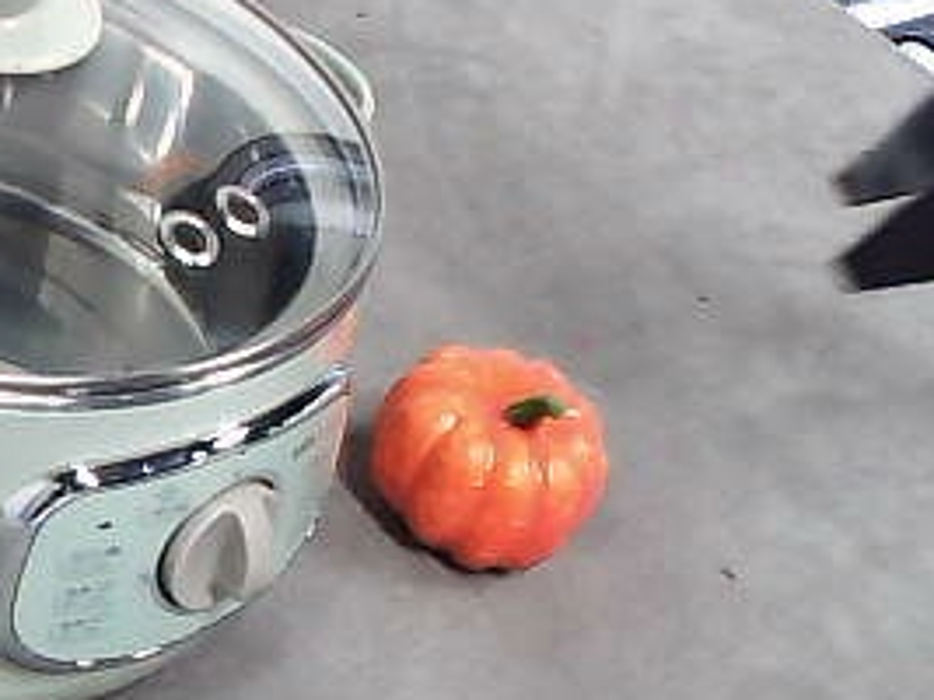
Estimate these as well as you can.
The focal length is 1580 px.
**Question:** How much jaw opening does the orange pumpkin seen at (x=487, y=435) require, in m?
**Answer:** Around 0.079 metres

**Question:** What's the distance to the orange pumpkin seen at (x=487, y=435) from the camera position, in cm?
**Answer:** Around 53.8 centimetres

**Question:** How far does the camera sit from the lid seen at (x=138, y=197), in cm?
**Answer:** Around 52.2 centimetres

